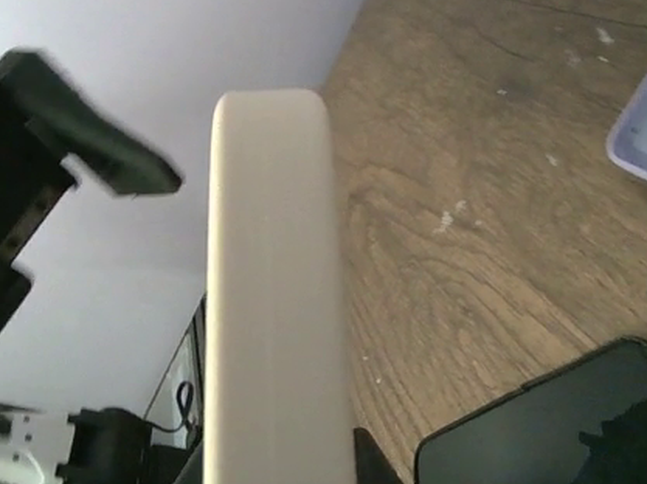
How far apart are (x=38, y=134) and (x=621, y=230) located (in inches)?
10.10

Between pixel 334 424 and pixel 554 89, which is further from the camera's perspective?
pixel 554 89

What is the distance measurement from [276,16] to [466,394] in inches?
20.88

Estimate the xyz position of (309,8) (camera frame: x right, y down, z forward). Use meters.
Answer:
(-0.017, -0.276, 0.717)

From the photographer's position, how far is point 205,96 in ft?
2.41

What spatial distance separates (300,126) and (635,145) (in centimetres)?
25.3

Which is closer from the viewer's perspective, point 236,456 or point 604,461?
point 236,456

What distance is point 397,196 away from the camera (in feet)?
1.53

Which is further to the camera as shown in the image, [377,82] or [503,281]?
[377,82]

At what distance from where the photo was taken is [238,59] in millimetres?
724

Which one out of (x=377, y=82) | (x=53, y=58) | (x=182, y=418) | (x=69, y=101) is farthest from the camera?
(x=182, y=418)

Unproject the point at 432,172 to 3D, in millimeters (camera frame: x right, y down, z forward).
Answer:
(77, -49, 435)

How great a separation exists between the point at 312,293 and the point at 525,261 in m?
0.28

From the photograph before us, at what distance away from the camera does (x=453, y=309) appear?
36.7cm

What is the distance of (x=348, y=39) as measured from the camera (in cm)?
67.2

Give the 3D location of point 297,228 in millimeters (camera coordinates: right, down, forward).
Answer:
(-3, -2, 76)

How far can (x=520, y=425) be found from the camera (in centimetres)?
28.1

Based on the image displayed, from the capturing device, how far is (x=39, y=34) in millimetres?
655

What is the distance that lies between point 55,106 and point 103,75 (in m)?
0.53

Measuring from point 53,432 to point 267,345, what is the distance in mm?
532

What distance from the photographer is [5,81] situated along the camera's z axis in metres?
0.21

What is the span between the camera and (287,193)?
0.258 ft

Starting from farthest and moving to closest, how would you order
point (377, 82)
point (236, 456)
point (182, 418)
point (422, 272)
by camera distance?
1. point (182, 418)
2. point (377, 82)
3. point (422, 272)
4. point (236, 456)
